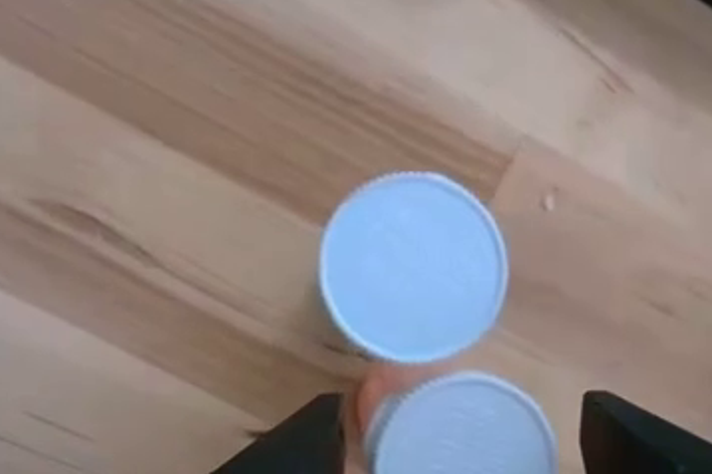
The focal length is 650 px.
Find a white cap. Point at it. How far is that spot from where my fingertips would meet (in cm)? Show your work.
Where the fingertips would meet: at (475, 415), depth: about 10.9 cm
White cap: at (414, 269), depth: about 8.6 cm
Forward = object depth - fingertip depth = 8.6 - 10.9 = -2.3 cm
Right of the fingertips: about -1.0 cm
Down from the fingertips: about -2.3 cm
Distance = sqrt(forward^2 + right^2 + down^2) = sqrt((-2.3)^2 + (-1.0)^2 + (-2.3)^2) = 3.4 cm
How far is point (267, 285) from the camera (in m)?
0.144
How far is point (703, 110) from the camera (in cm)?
16.3
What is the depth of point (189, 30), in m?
0.142
